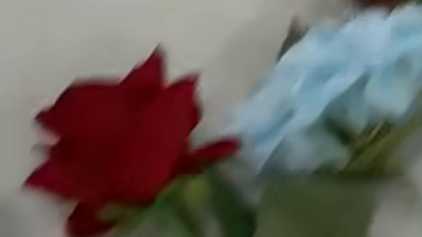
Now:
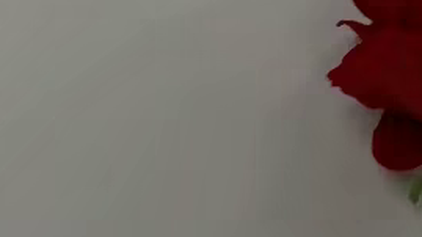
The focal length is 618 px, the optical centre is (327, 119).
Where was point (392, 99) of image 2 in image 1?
[71, 196]
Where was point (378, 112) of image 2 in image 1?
[70, 203]
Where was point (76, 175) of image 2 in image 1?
out of view
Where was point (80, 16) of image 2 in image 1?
out of view
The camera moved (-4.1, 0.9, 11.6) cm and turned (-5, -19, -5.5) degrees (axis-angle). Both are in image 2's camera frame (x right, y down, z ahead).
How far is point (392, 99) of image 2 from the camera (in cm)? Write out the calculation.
In image 1: (71, 196)
Lens distortion: small
With the camera's turn undone = (71, 196) rotated by (5, 19, 5.5) degrees = (287, 124)
Disparity in x = 287 - 392 = -105 px
Pixels from centre = 287 - 327 = -40 px
Depth = (focal length * move right - pixels from centre * move ahead) / disparity = (618 * (-4.1) - (-40) * 11.6) / (-105) = (-2533.8 - (-464)) / (-105) = -2069.8 / (-105) = 19.7 cm
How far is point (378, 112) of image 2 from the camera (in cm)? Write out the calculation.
In image 1: (70, 203)
Lens distortion: small
With the camera's turn undone = (70, 203) rotated by (5, 19, 5.5) degrees = (285, 130)
Disparity in x = 285 - 378 = -93 px
Pixels from centre = 285 - 327 = -42 px
Depth = (focal length * move right - pixels from centre * move ahead) / disparity = (618 * (-4.1) - (-42) * 11.6) / (-93) = (-2533.8 - (-487.2)) / (-93) = -2046.6 / (-93) = 22.0 cm
